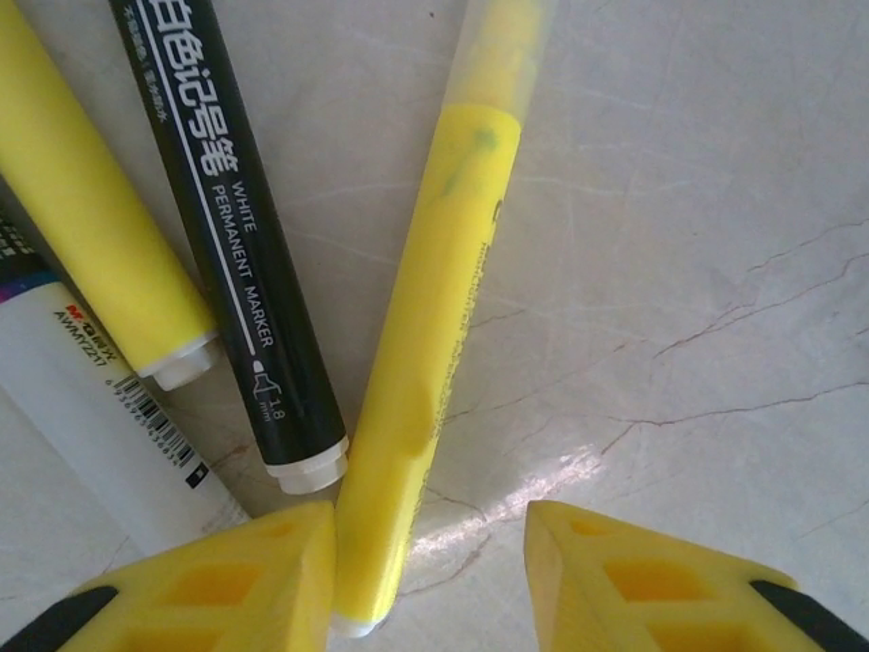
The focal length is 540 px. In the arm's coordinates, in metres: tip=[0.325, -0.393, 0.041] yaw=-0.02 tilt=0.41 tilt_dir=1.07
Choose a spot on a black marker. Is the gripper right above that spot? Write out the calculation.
Black marker: at (173, 41)
Spot straight below the gripper: (423, 513)
Gap right in the picture ~ -0.039 m
Gap up in the picture ~ 0.079 m
Picture right, in the arm's axes = (cos(yaw), sin(yaw)) = (cos(-0.02), sin(-0.02)) = (1.000, -0.020)
Picture up, in the arm's axes = (-sin(yaw), cos(yaw)) = (0.020, 1.000)
Move = gap right * picture right + gap up * picture up = -0.039 * (1.000, -0.020) + 0.079 * (0.020, 1.000) = (-0.037, 0.080) m
Goal = tip + move = (0.325, -0.393) + (-0.037, 0.080) = (0.288, -0.313) m
Length of the move = sqrt((-0.037)**2 + 0.080**2) = 0.088 m
Lined up (within 0.02 m)? 0.088 >= 0.02, so no
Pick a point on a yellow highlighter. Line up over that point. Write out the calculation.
Yellow highlighter: at (505, 33)
Spot straight below the gripper: (423, 513)
Gap right in the picture ~ 0.017 m
Gap up in the picture ~ 0.090 m
Picture right, in the arm's axes = (cos(yaw), sin(yaw)) = (cos(-0.02), sin(-0.02)) = (1.000, -0.020)
Picture up, in the arm's axes = (-sin(yaw), cos(yaw)) = (0.020, 1.000)
Move = gap right * picture right + gap up * picture up = 0.017 * (1.000, -0.020) + 0.090 * (0.020, 1.000) = (0.019, 0.090) m
Goal = tip + move = (0.325, -0.393) + (0.019, 0.090) = (0.344, -0.303) m
Length of the move = sqrt(0.019**2 + 0.090**2) = 0.092 m
Lined up to begin with (within 0.02 m)? 0.092 >= 0.02, so no
